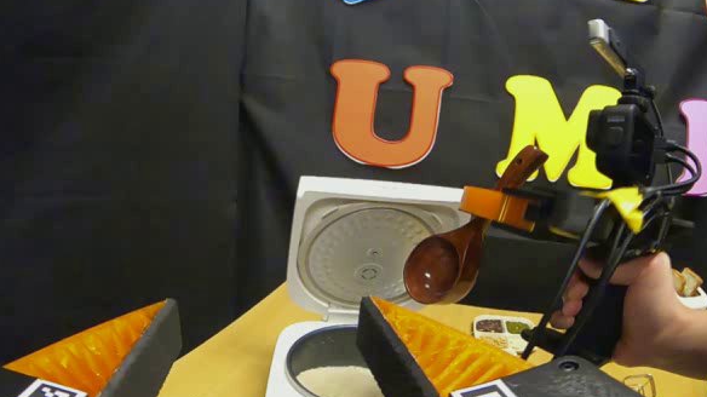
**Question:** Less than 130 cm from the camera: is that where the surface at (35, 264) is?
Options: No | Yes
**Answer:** Yes

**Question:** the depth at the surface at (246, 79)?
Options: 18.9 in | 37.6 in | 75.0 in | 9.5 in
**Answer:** 37.6 in

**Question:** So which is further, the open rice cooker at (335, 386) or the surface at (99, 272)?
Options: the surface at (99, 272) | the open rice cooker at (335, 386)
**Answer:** the surface at (99, 272)

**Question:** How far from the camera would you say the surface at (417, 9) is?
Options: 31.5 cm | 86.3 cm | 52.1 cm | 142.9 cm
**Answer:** 86.3 cm

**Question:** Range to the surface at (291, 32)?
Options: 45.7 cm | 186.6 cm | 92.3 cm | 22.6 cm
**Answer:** 92.3 cm

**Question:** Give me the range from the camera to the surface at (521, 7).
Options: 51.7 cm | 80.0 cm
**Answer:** 80.0 cm

